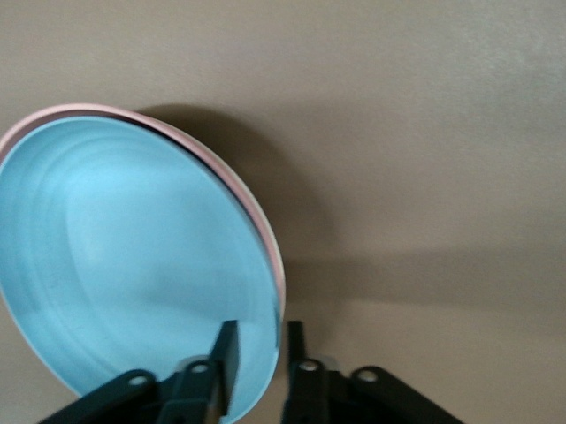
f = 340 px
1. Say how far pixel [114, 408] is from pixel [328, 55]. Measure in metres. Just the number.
0.180
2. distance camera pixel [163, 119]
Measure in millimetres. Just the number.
215
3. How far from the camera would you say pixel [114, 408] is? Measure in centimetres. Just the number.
9.7
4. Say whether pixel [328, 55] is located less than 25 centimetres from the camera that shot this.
yes
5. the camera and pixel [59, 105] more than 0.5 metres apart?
no
